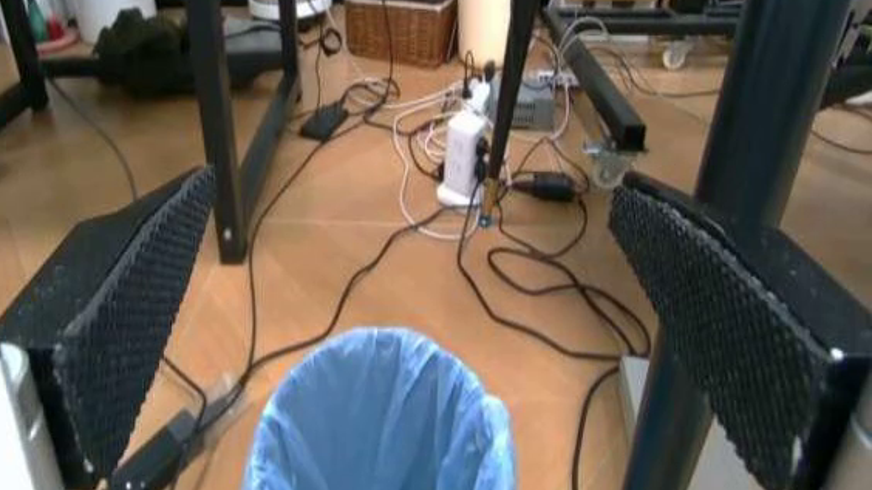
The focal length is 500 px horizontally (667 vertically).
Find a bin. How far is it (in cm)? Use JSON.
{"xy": [381, 427], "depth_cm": 56.3}
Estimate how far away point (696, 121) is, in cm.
149.6
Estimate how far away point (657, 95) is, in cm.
163.4
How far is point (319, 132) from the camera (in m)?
1.459
